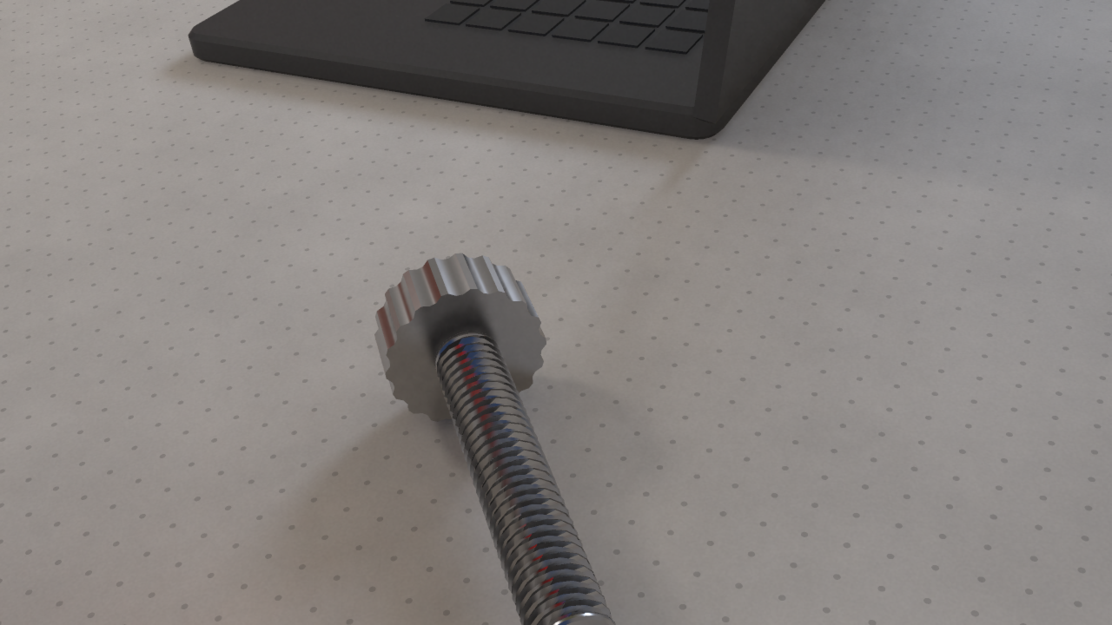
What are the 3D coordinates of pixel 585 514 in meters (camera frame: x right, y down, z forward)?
(0.007, 0.044, 0.250)

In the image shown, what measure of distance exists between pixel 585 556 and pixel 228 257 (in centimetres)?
18.1

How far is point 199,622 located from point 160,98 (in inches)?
10.56

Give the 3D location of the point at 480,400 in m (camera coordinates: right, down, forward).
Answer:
(-0.016, 0.019, 0.244)

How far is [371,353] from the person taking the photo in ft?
0.992

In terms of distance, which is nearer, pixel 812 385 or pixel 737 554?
pixel 737 554

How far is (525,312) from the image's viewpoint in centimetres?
26.3

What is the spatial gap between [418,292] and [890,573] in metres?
0.118

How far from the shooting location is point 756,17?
1.218 feet

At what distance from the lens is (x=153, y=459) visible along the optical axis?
0.276 m

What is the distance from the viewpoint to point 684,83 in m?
0.387

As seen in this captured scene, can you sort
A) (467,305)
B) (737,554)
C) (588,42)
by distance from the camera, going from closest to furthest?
(737,554) < (467,305) < (588,42)

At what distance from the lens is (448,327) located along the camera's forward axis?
10.23 inches

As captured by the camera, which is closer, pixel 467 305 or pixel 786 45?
pixel 467 305

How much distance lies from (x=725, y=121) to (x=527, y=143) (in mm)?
67

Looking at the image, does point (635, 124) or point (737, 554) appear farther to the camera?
point (635, 124)

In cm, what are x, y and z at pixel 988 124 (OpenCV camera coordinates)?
(14.0, -6.1, 37.1)

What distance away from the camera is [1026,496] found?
243mm

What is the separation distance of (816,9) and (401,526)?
0.292 m

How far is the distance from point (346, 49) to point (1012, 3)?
0.259 meters

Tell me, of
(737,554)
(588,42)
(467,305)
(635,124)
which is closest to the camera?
(737,554)

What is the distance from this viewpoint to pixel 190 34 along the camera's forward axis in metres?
0.465

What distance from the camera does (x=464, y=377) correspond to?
0.250 m
